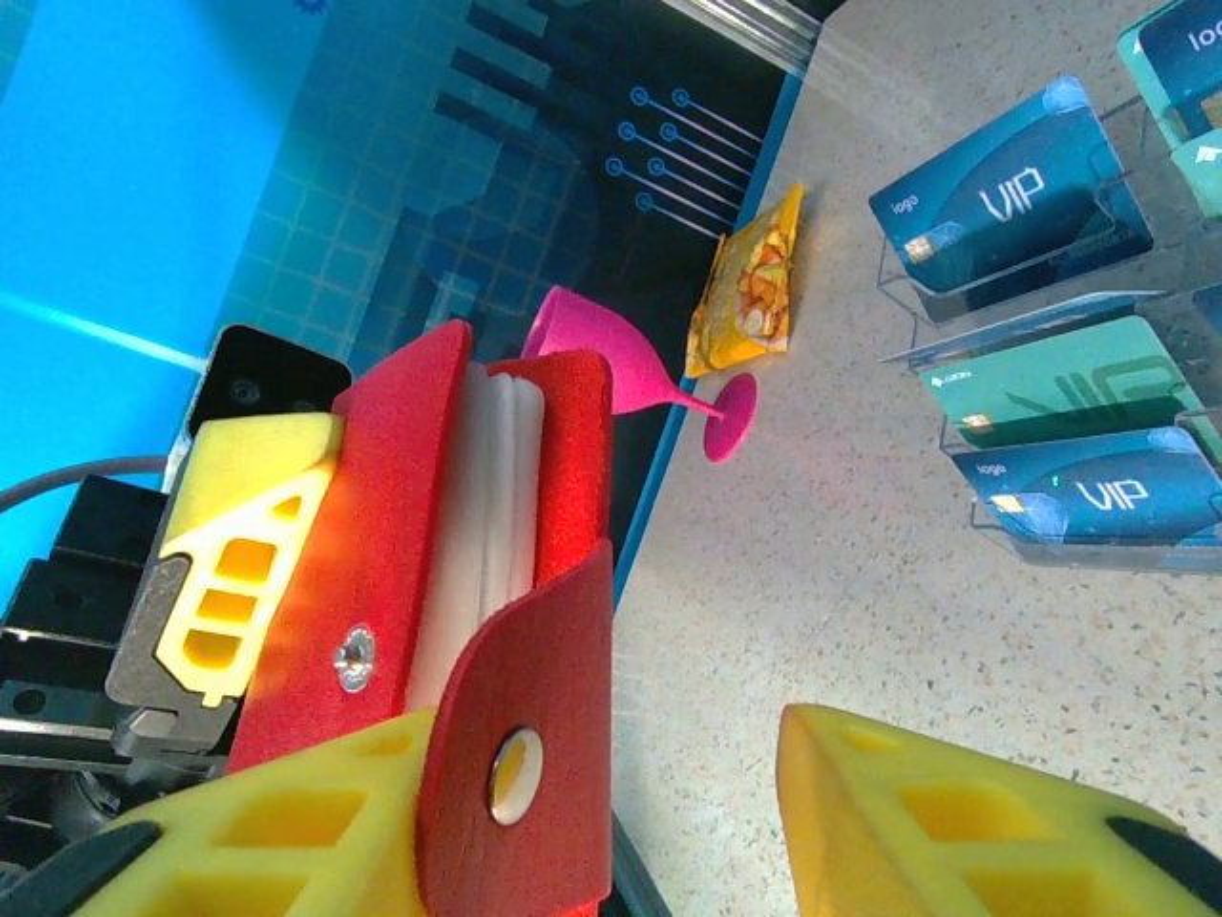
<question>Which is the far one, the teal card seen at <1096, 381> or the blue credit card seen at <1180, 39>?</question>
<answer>The teal card.</answer>
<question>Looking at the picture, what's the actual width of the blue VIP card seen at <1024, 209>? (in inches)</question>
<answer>It's about 2.1 inches across.</answer>
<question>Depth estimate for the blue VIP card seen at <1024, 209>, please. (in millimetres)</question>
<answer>Close to 231 millimetres.</answer>
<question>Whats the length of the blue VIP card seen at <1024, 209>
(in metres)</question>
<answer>Around 0.080 metres long.</answer>
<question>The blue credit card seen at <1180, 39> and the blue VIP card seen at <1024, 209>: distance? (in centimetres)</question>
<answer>Around 6.0 centimetres, point to point.</answer>
